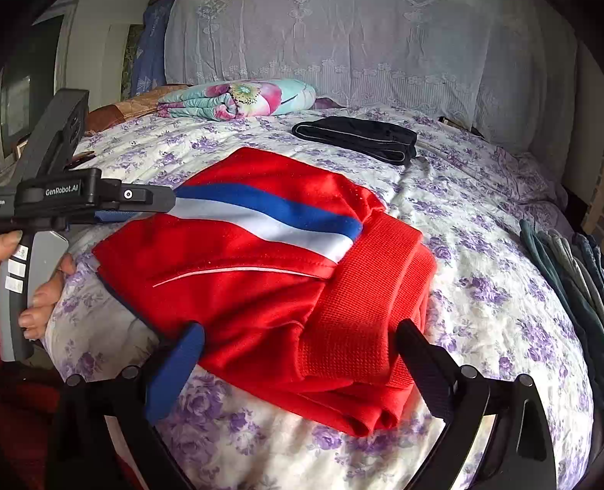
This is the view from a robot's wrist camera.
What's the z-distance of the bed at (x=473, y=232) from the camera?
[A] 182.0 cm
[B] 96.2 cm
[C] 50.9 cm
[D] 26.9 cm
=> [D] 26.9 cm
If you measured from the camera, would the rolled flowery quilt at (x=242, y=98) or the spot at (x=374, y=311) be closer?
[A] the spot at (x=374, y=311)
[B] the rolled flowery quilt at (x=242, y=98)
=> [A] the spot at (x=374, y=311)
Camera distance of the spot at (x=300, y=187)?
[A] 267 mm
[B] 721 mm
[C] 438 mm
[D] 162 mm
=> [D] 162 mm
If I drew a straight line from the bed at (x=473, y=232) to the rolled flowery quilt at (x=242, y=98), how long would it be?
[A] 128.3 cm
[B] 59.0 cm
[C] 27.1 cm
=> [B] 59.0 cm
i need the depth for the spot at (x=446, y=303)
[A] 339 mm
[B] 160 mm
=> [B] 160 mm
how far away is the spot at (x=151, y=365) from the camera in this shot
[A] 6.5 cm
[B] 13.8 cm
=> [A] 6.5 cm
